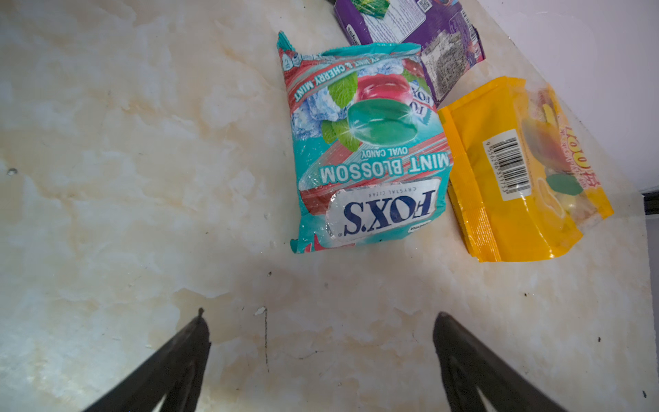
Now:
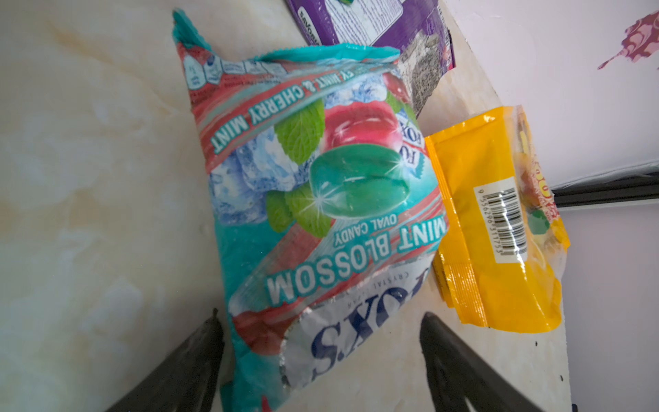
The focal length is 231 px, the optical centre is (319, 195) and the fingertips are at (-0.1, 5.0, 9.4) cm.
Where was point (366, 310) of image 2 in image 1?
[382, 205]
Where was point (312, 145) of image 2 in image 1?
[349, 97]
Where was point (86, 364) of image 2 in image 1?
[230, 203]
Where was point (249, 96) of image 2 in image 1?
[314, 70]
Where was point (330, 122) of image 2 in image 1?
[361, 85]
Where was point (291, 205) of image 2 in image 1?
[335, 129]
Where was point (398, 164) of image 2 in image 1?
[409, 113]
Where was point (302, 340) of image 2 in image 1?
[338, 205]
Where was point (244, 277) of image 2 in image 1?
[307, 167]
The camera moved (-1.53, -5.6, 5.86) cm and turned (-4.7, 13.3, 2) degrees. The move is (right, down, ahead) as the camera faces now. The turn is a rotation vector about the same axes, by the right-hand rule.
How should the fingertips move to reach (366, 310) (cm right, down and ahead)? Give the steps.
In image 1: (382, 205)
Lens distortion: small
Corrected for the turn = (382, 205) rotated by (4.7, -13.3, -2) degrees = (327, 185)
Parallax in y = 185 - 310 = -125 px
Pixels from centre = 185 - 195 = -10 px
Depth = (focal length × move down - pixels from centre × move ahead) / parallax = (231 × (-5.6) - (-10) × 5.86) / (-125) = (-1293.6 - (-58.6)) / (-125) = -1235 / (-125) = 9.9 cm
Right of the camera ≈ 2.0 cm
Down from the camera ≈ 4.6 cm
Offset = (right, down, depth) - fingertips = (2.0, 4.6, 9.9) - (-0.1, 5.0, 9.4) = (2.1, -0.4, 0.5) cm
If I closed now, would that point be between the fingertips? maybe
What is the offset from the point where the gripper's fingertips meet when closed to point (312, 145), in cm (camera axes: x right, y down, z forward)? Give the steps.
In image 1: (349, 97)
Lens distortion: small, but non-square pixels can throw off triangulation
Depth ≈ 9.3 cm
Right of the camera = (x - centre x) × depth / focal length = (312 - 319) × 9.3 / 231 = -0.3 cm
Down from the camera = (y - centre y) × depth / focal length = (145 - 195) × 9.3 / 231 = -2.0 cm
Offset = (right, down, depth) - fingertips = (-0.3, -2.0, 9.3) - (-0.1, 5.0, 9.4) = (-0.2, -7.0, -0.1) cm
If I closed now, would that point be between the fingertips? no
